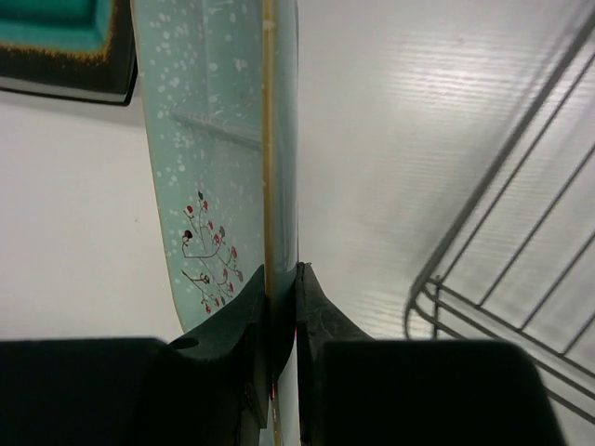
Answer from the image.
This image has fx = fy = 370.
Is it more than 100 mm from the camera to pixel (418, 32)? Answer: Yes
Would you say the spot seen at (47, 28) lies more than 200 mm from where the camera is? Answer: Yes
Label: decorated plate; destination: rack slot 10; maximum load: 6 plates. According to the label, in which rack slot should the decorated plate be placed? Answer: Rack slot 10
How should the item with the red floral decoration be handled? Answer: Grip it gently and avoid knocking it.
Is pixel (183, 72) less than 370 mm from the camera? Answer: Yes
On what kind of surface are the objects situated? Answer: The objects are on a plain, pale surface.
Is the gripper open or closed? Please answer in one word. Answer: Closed
